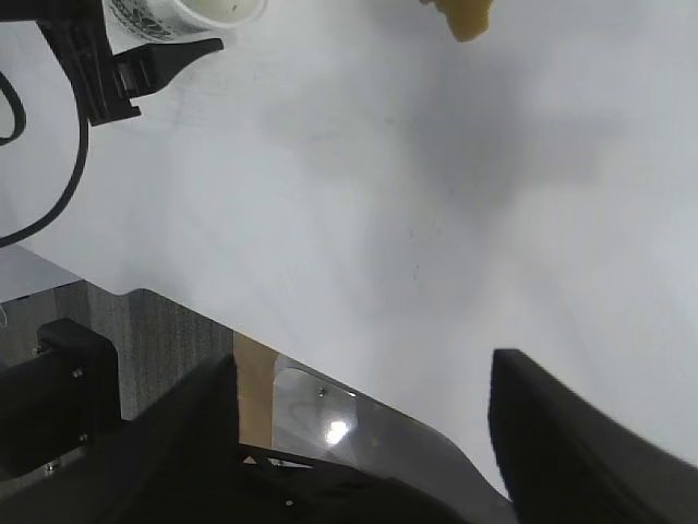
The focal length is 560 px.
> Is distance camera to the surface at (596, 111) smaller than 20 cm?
No
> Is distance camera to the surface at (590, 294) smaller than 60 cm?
Yes
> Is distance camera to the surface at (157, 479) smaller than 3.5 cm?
No
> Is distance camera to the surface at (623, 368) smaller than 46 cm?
Yes
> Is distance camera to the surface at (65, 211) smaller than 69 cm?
Yes
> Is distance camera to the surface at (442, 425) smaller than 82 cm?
Yes
